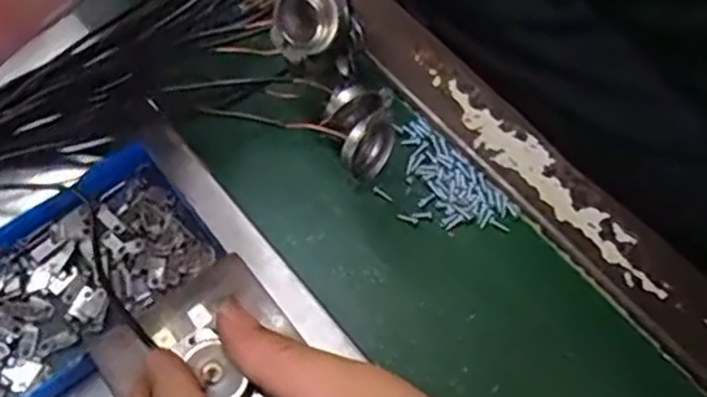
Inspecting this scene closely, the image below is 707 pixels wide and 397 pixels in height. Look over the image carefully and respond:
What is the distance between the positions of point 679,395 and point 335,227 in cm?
15.7

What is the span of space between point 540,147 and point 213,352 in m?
0.189

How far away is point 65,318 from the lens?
0.925 ft

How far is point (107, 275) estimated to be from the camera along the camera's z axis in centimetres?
29.2

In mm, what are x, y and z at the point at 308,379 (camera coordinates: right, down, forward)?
(-14, 57, 227)

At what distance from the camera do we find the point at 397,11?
14.81 inches

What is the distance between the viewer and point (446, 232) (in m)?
0.330

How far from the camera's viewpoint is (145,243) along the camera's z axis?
297 mm

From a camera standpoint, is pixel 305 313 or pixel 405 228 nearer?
pixel 305 313

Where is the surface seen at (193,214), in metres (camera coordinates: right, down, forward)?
(-0.067, 0.007, 0.304)

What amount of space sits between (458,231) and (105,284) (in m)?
0.153

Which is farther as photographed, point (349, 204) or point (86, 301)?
point (349, 204)

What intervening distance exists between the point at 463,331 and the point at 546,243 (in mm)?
58

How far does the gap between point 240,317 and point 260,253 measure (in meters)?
0.063

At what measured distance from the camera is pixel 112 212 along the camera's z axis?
30.5 centimetres

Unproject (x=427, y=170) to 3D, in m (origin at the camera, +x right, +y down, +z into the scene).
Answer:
(0.034, -0.013, 0.344)

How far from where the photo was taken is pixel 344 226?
33.1cm

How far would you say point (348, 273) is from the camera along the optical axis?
1.044 ft

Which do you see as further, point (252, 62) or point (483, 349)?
point (252, 62)

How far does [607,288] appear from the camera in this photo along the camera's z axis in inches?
12.47

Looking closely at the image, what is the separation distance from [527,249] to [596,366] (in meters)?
0.058
